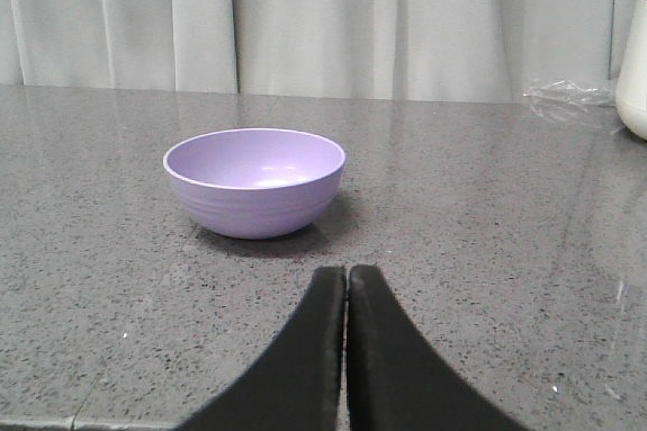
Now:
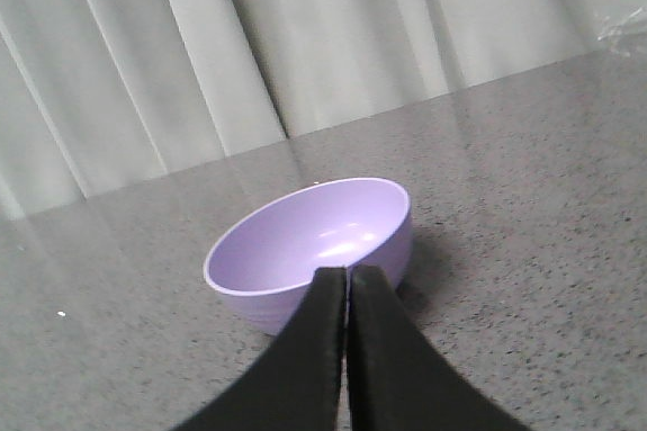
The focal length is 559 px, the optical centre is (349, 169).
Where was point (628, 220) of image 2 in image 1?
[496, 224]
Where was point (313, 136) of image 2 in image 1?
[263, 98]
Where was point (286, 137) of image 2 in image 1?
[237, 92]
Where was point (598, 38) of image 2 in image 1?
[523, 94]
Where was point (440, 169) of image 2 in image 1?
[367, 154]
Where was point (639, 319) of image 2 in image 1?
[481, 282]
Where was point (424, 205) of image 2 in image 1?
[348, 175]
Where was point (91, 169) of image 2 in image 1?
[41, 59]
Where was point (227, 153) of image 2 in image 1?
[178, 88]
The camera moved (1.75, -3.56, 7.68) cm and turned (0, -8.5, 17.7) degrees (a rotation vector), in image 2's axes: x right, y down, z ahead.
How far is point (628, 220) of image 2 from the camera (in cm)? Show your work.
In image 1: (496, 224)
Lens distortion: small
With the camera's turn undone = (496, 224) rotated by (0, 8.5, -17.7) degrees = (598, 164)
Disparity in y = 164 - 220 = -56 px
Pixels from centre = 164 - 169 = -5 px
Depth = (focal length * move down - pixels from centre * move ahead) / disparity = (559 * (-3.56) - (-5) * 7.68) / (-56) = (-1990.04 - (-38.4)) / (-56) = -1951.64 / (-56) = 34.9 cm
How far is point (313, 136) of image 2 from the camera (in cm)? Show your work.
In image 1: (263, 98)
Lens distortion: small
With the camera's turn undone = (263, 98) rotated by (0, 8.5, -17.7) degrees = (328, 115)
Disparity in y = 115 - 136 = -21 px
Pixels from centre = 115 - 169 = -54 px
Depth = (focal length * move down - pixels from centre * move ahead) / disparity = (559 * (-3.56) - (-54) * 7.68) / (-21) = (-1990.04 - (-414.72)) / (-21) = -1575.32 / (-21) = 75.0 cm
